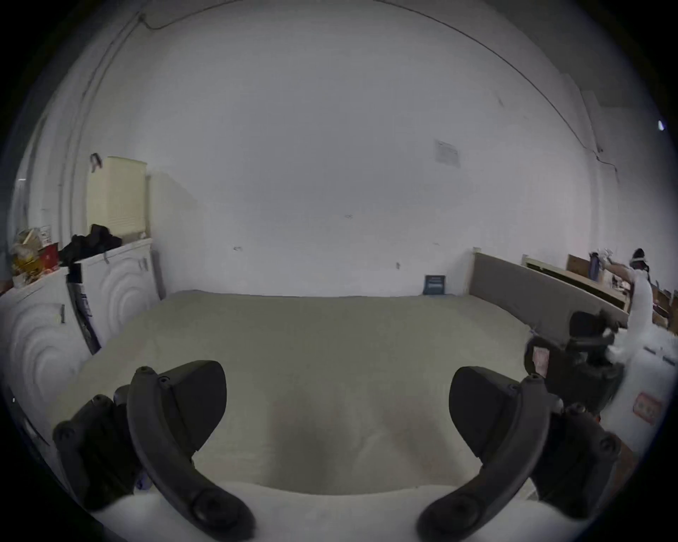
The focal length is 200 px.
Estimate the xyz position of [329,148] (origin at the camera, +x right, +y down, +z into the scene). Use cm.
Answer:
(-5.8, -69.5, 99.6)

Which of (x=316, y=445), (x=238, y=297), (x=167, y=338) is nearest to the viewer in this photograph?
(x=316, y=445)

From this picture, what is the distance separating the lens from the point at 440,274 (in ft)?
4.236

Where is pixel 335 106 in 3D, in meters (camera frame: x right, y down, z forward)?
(-0.021, -0.976, 0.920)

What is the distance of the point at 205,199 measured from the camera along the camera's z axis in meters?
0.968

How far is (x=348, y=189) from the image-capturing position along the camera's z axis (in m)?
1.073

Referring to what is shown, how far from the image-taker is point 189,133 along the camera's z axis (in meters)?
0.821

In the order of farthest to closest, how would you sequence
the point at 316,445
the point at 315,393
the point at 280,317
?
the point at 280,317, the point at 315,393, the point at 316,445

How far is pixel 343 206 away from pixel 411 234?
0.457 m

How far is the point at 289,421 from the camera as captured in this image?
37.5cm

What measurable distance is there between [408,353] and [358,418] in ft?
1.086

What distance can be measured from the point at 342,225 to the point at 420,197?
21.03 inches

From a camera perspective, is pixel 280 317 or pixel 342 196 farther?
pixel 342 196

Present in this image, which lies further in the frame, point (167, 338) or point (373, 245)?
point (373, 245)

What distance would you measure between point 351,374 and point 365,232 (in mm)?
816

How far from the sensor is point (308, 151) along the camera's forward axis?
0.986 m

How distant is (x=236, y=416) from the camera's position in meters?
0.357

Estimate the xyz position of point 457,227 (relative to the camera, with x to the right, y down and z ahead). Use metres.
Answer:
(0.818, -0.309, 1.219)

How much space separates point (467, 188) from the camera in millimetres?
1157

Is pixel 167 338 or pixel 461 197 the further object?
pixel 461 197

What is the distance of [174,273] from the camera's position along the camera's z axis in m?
1.048

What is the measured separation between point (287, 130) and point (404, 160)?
71.0 cm

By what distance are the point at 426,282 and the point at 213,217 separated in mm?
1426
